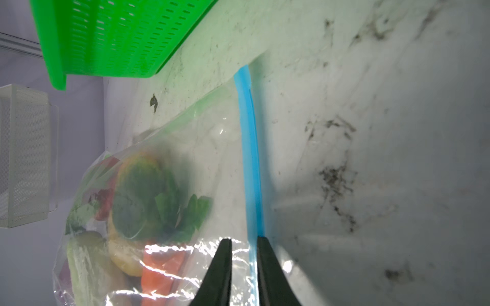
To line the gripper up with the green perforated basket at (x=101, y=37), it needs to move 4.4in to the left.
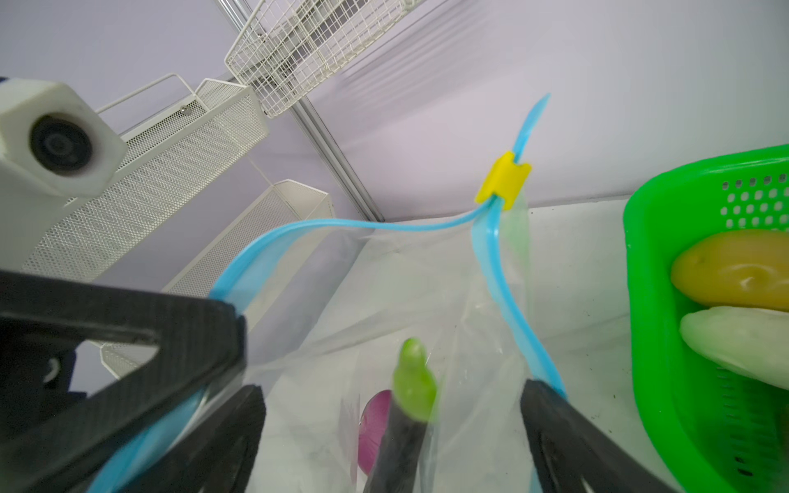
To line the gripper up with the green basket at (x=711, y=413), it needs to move 9.5in to the right.
